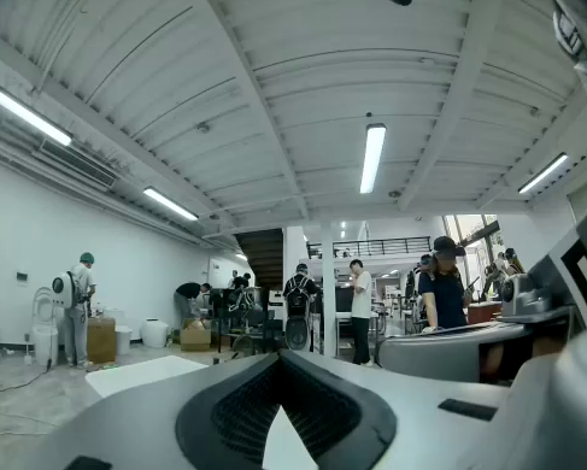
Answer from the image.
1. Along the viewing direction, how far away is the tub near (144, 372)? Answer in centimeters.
Approximately 80.1 centimeters
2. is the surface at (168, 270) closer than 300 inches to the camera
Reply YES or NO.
YES
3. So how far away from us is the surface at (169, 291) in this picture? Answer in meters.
Approximately 3.614 meters
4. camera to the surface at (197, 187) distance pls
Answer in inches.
Approximately 113.8 inches
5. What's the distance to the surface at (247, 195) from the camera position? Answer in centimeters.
Approximately 328.0 centimeters
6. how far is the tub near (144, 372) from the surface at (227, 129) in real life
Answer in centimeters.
Approximately 244.1 centimeters
